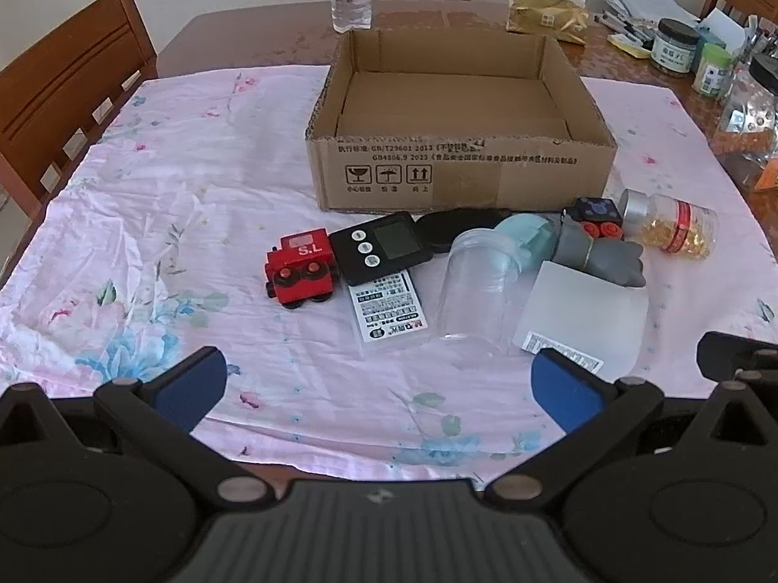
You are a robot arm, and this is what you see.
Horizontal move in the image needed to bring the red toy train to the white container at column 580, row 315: right.
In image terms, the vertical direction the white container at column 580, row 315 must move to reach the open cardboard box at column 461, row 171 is up.
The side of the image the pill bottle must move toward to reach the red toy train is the left.
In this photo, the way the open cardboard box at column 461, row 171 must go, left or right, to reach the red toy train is left.
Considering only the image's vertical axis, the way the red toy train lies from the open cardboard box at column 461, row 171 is down.
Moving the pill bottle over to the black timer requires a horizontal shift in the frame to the left.
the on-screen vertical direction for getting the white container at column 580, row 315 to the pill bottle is up
